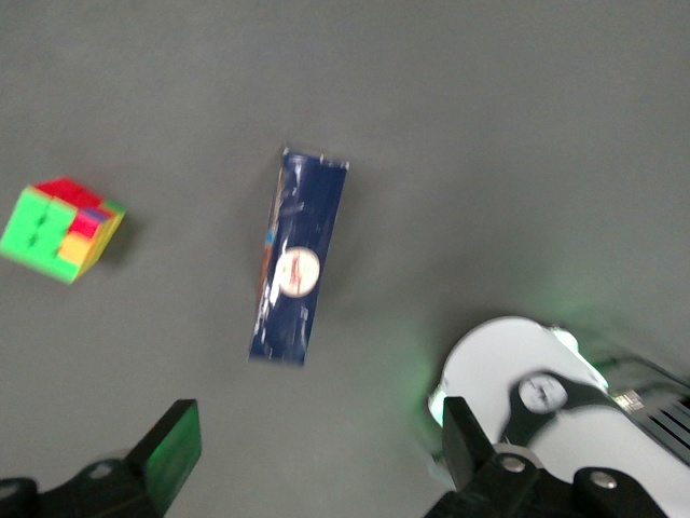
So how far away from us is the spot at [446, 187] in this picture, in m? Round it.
0.45

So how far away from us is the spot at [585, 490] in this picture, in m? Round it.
0.09

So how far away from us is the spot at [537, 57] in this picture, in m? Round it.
0.41

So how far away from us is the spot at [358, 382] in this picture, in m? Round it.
0.51

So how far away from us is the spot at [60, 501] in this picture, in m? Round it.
0.10

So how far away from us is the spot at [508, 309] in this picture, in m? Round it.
0.51

